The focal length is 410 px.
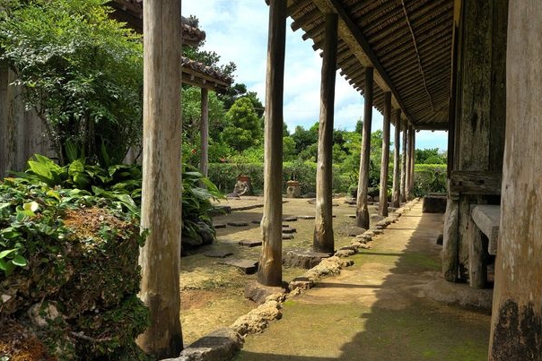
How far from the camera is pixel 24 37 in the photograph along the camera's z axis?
5143 millimetres

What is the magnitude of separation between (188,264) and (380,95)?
9.50 metres

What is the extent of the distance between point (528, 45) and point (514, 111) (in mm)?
335

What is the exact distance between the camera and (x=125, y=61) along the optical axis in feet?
19.6

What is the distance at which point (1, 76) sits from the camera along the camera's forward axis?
19.2 feet

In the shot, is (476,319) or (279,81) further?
(279,81)

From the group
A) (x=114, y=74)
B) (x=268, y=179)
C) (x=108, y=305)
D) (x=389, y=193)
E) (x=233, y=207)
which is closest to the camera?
(x=108, y=305)

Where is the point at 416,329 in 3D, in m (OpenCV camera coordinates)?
(1.28, 1.31, 3.50)

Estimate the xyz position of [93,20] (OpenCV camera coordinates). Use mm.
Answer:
(-2412, -2196, 5750)

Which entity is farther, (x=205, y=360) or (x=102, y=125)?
(x=102, y=125)

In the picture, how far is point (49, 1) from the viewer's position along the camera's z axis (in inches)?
222

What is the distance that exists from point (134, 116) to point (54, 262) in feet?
15.9

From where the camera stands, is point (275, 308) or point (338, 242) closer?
point (275, 308)

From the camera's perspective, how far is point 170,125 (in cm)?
283

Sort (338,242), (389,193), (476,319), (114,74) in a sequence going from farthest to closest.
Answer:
(389,193)
(338,242)
(114,74)
(476,319)

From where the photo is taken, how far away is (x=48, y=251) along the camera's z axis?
175 centimetres

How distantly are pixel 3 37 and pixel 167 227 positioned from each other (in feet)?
13.3

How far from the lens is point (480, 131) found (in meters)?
4.32

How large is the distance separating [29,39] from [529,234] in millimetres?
5700

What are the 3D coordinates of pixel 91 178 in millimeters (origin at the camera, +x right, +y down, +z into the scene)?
(-2511, -25, 5921)

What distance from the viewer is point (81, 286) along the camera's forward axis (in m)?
1.94

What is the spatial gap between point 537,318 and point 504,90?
299 cm

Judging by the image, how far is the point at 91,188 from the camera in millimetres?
5837
